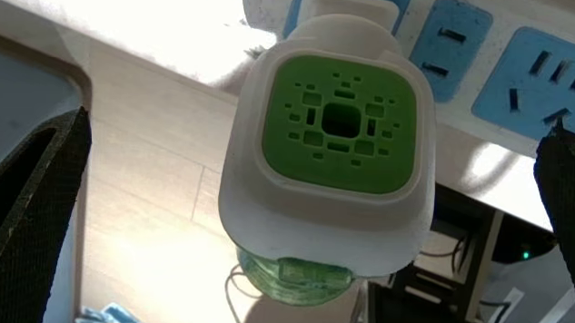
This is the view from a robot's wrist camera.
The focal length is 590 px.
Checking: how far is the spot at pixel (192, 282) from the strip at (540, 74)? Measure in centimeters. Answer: roughly 159.1 centimeters
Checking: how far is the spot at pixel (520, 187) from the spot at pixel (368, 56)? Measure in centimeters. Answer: roughly 12.9 centimeters
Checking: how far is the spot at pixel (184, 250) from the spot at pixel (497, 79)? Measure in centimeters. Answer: roughly 148.6 centimeters
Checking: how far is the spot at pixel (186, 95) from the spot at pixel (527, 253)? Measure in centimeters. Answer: roughly 73.6 centimeters
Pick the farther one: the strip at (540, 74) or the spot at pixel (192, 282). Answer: The spot at pixel (192, 282) sits farther back.
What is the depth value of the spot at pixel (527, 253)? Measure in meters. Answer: Close to 0.921 meters.
